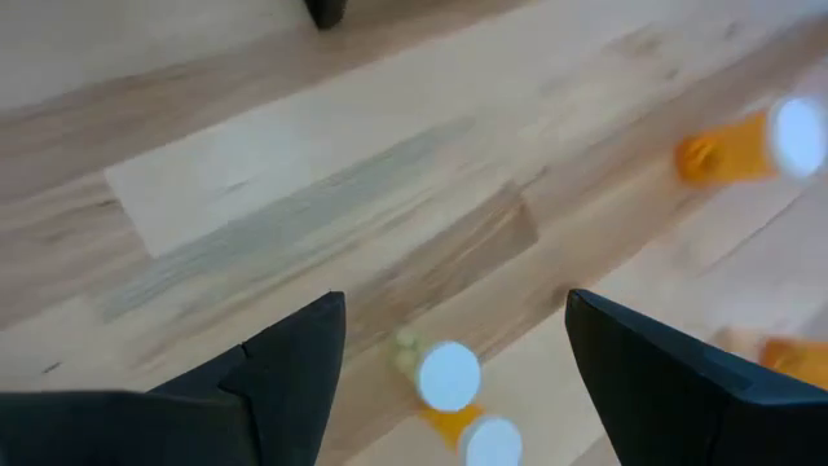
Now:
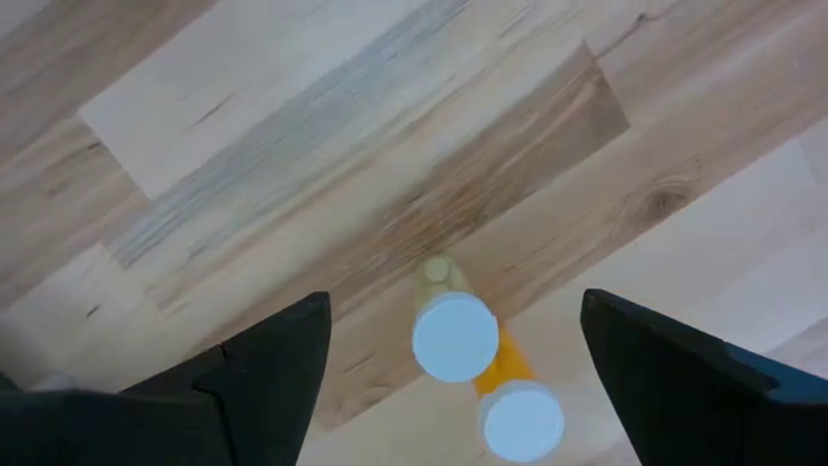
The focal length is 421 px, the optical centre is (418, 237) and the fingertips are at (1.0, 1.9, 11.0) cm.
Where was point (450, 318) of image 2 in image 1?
[447, 359]
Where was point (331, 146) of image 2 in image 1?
[328, 230]
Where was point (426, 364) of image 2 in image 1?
[428, 397]
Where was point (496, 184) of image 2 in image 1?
[453, 270]
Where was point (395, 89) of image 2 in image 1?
[381, 194]
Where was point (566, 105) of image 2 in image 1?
[500, 218]
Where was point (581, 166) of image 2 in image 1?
[510, 262]
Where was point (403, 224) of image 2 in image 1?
[380, 297]
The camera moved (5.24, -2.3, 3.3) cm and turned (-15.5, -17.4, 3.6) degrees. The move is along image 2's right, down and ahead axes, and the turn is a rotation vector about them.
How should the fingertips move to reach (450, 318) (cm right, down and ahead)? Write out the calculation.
In image 1: (447, 359)
Lens distortion: small
Corrected for the turn = (447, 359) rotated by (15.5, 17.4, -3.6) degrees = (584, 239)
Shift in x = 584 - 450 = 134 px
Pixels from centre = 584 - 418 = 166 px
Depth = (focal length * move right - pixels from centre * move ahead) / shift = (421 * 5.24 - 166 * 3.3) / 134 = (2206.04 - 547.8) / 134 = 1658.24 / 134 = 12.4 cm
Right of the camera = (x - centre x) * depth / focal length = (450 - 418) * 12.4 / 421 = 0.9 cm
Down from the camera = (y - centre y) * depth / focal length = (318 - 237) * 12.4 / 421 = 2.4 cm
Offset = (right, down, depth) - fingertips = (0.9, 2.4, 12.4) - (1.0, 1.9, 11.0) = (-0.1, 0.5, 1.4) cm
Would closing now pinch that exact spot? maybe
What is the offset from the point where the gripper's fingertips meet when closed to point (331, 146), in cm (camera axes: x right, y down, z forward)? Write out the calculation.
In image 1: (328, 230)
Lens distortion: small
Corrected for the turn = (328, 230) rotated by (15.5, 17.4, -3.6) degrees = (453, 115)
Shift in x = 453 - 331 = 122 px
Pixels from centre = 453 - 418 = 35 px
Depth = (focal length * move right - pixels from centre * move ahead) / shift = (421 * 5.24 - 35 * 3.3) / 122 = (2206.04 - 115.5) / 122 = 2090.54 / 122 = 17.1 cm
Right of the camera = (x - centre x) * depth / focal length = (331 - 418) * 17.1 / 421 = -3.5 cm
Down from the camera = (y - centre y) * depth / focal length = (146 - 237) * 17.1 / 421 = -3.7 cm
Offset = (right, down, depth) - fingertips = (-3.5, -3.7, 17.1) - (1.0, 1.9, 11.0) = (-4.5, -5.6, 6.1) cm
Would closing now pinch that exact spot? no
